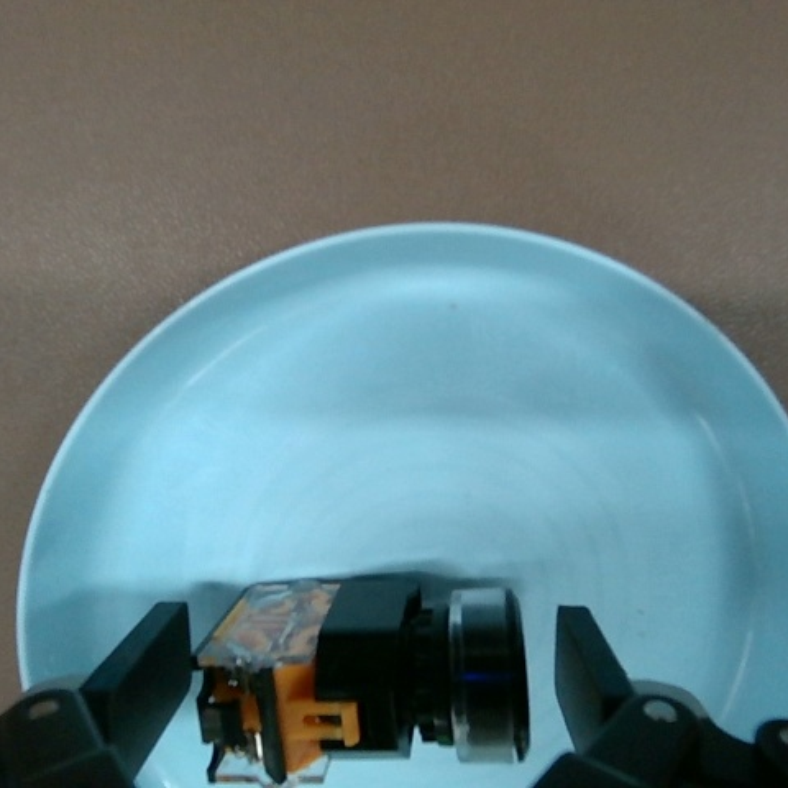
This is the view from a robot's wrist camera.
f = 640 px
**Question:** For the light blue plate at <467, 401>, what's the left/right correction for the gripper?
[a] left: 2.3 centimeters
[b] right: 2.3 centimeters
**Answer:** b

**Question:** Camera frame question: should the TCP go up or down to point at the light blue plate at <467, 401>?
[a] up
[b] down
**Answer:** a

